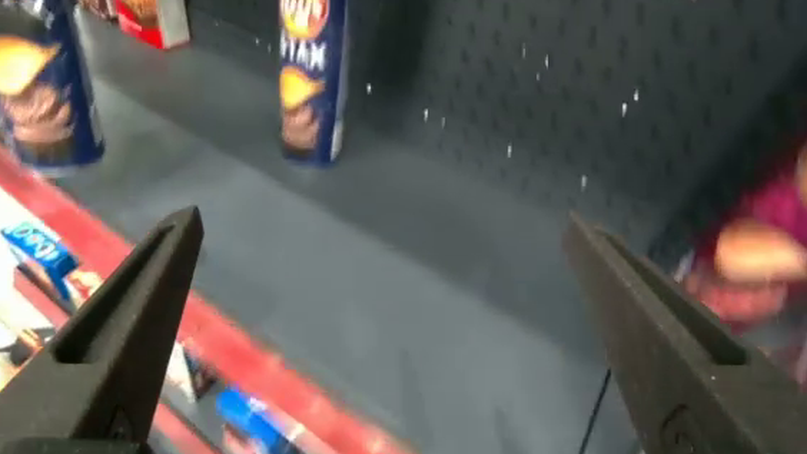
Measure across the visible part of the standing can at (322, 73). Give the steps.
Actual span: about 6.0 cm
Edges: (279, 73), (347, 73)
Span in the image = 347 - 279 = 68 px
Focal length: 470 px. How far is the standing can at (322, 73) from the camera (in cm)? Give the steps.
Distance from the camera = focal length * actual span / span in the image = 470 * 6.0 / 68 = 41.5 cm
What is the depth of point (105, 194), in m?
0.416
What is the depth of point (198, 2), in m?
0.616
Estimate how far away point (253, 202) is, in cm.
41.6
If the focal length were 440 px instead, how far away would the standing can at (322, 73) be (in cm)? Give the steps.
Distance from the camera = focal length * actual span / span in the image = 440 * 6.0 / 68 = 38.8 cm
